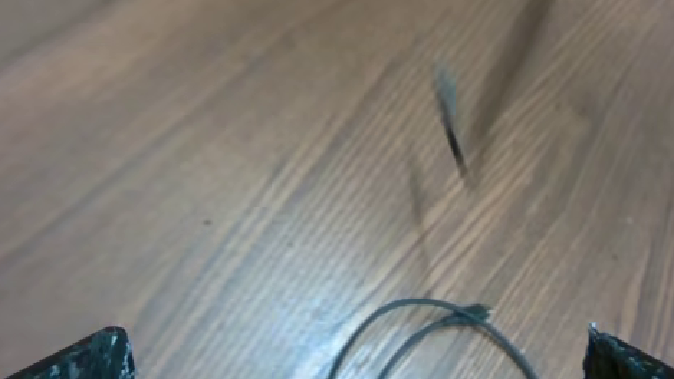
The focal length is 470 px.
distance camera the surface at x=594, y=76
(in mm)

467

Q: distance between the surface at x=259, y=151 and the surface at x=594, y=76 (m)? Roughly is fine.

0.35

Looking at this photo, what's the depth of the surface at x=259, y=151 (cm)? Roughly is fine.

40

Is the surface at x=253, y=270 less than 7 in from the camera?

no

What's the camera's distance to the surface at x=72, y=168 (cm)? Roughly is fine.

38

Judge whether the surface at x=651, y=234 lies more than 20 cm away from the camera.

yes

